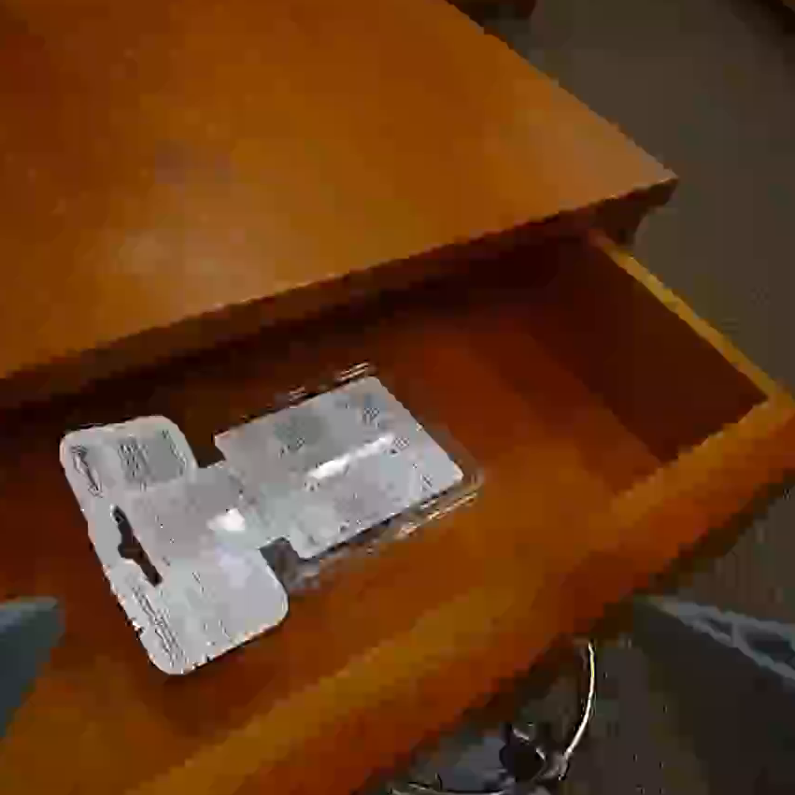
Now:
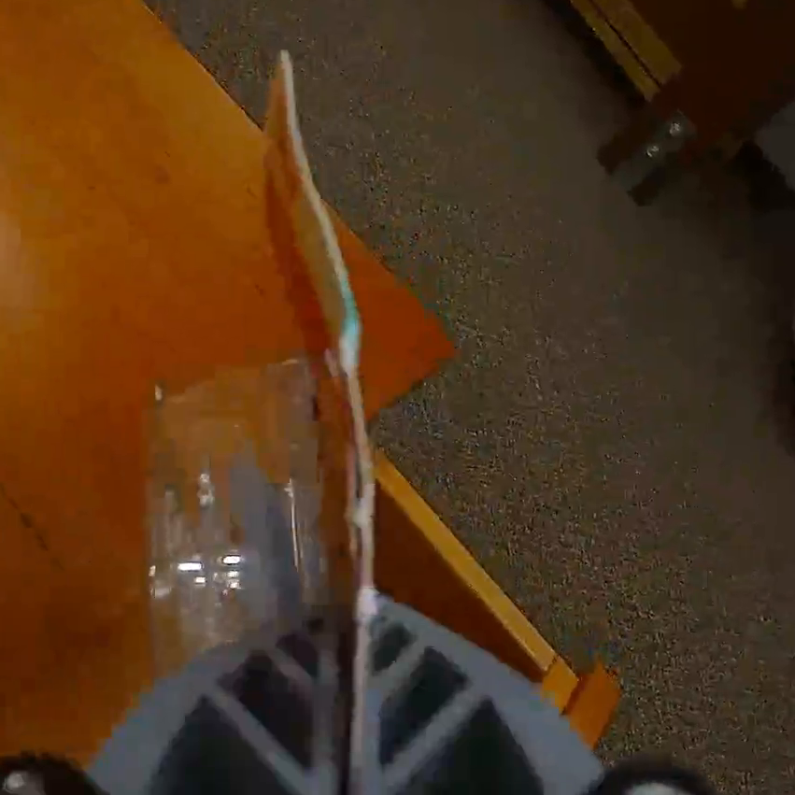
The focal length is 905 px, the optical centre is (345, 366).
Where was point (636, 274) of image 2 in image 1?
out of view
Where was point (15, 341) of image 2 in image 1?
[348, 133]
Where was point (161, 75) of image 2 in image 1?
[442, 20]
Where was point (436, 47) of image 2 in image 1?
[725, 120]
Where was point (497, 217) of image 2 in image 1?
out of view
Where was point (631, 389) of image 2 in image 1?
out of view
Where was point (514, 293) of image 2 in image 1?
out of view
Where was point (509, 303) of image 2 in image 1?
out of view
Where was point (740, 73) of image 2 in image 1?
out of view
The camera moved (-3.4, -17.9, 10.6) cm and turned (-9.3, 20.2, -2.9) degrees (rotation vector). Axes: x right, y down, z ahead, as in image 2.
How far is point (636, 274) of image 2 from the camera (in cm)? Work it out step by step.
Match in image 1: out of view, so can't triangulate
Estimated depth ≈ 204.7 cm
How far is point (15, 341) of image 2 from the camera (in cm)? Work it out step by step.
Match in image 1: (348, 133)
Lens distortion: small
Without the rotation = (348, 133) rotated by (9.3, -20.2, 2.9) degrees = (23, -63)
Shift in y = -63 - 341 = -404 px
Pixels from centre = -63 - 366 = -429 px
Depth = (focal length * move down - pixels from centre * move ahead) / shift = (905 * (-17.9) - (-429) * 10.6) / (-404) = (-16199.5 - (-4547.4)) / (-404) = -11652.1 / (-404) = 28.8 cm
